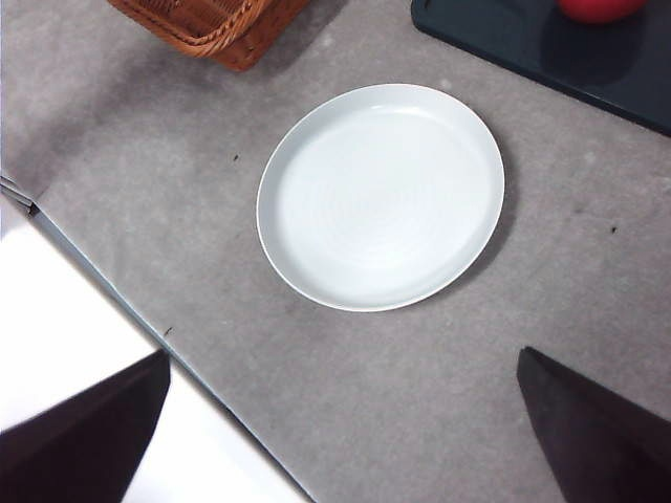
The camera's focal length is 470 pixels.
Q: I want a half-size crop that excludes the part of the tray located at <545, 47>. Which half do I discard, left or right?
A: right
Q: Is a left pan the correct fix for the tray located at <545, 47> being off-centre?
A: no
